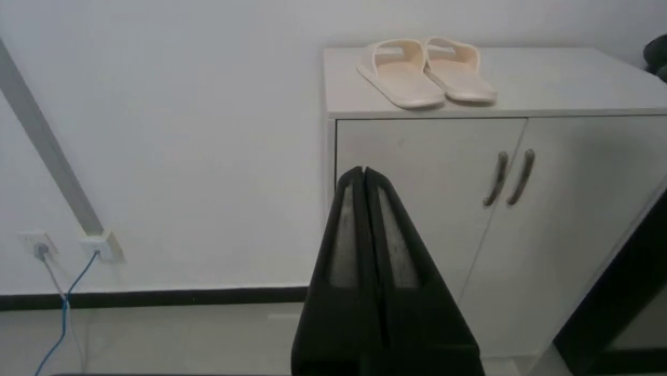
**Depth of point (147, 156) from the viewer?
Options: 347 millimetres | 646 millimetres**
646 millimetres

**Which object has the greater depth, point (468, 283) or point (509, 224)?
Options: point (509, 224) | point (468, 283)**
point (468, 283)

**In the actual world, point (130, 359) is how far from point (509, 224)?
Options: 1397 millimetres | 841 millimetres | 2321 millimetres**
841 millimetres

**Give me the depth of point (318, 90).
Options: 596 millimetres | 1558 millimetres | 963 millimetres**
596 millimetres

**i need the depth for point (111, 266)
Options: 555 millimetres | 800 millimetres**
800 millimetres

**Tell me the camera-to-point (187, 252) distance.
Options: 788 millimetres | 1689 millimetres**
788 millimetres

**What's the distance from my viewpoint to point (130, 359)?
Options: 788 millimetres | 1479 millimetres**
788 millimetres

